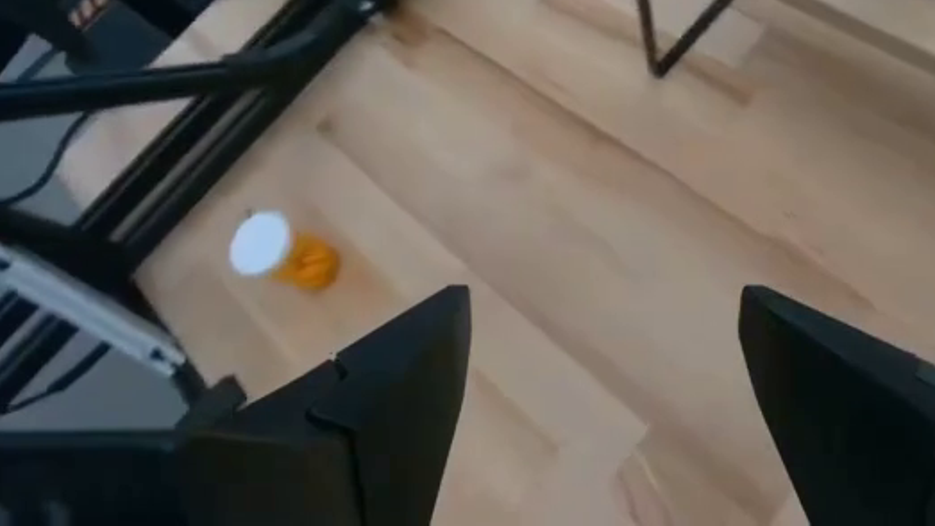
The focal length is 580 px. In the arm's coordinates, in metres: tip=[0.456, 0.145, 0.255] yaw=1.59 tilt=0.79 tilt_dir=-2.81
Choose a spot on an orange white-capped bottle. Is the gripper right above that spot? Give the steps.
Orange white-capped bottle: pixel (281, 254)
Going straight down, the gripper lands at: (708, 397)
Gap right in the image ≈ -0.263 m
Gap up in the image ≈ 0.090 m
Image right, in the arm's axes = (cos(yaw), sin(yaw)) = (cos(1.59), sin(1.59)) = (-0.019, 1.000)
Image up, in the arm's axes = (-sin(yaw), cos(yaw)) = (-1.000, -0.019)
Move = gap right × image right + gap up × image up = -0.263 × (-0.019, 1.000) + 0.090 × (-1.000, -0.019) = (-0.085, -0.265) m
Target = tip + move = (0.456, 0.145) + (-0.085, -0.265) = (0.371, -0.120) m
Length of the move = √((-0.085)² + (-0.265)²) = 0.278 m
Lined up (within 0.02 m)? 0.278 ≥ 0.02, so no
